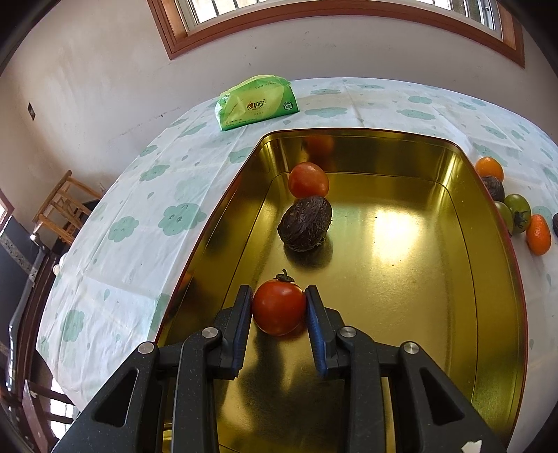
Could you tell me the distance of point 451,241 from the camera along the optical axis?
0.414 feet

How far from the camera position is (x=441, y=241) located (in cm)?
12.9

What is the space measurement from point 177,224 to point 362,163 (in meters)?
0.190

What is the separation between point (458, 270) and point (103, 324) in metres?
0.311

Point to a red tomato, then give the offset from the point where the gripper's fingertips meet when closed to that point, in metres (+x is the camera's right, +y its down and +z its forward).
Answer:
[278, 307], offset (0.001, -0.001, -0.029)

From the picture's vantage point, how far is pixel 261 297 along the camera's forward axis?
0.346ft

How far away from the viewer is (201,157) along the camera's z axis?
0.937ft

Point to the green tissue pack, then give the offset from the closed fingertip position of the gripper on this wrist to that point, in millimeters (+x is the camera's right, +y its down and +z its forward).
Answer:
(257, 102), offset (-32, -252, 167)

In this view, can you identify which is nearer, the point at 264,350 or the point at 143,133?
the point at 264,350

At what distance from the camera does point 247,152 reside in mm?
259

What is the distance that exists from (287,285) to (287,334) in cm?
3.5

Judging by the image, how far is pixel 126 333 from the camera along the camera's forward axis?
0.138 metres

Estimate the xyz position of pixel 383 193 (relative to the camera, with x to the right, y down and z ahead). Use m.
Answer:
(0.092, -0.037, 0.168)

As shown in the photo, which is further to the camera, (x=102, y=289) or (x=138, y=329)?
(x=102, y=289)

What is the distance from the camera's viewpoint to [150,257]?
0.186 metres

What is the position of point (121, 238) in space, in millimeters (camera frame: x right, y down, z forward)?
(-198, 1, 219)

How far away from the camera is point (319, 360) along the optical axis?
2.64 inches

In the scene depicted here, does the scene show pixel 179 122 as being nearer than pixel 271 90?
No

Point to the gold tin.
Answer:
(488, 265)

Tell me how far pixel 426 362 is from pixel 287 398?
79 mm
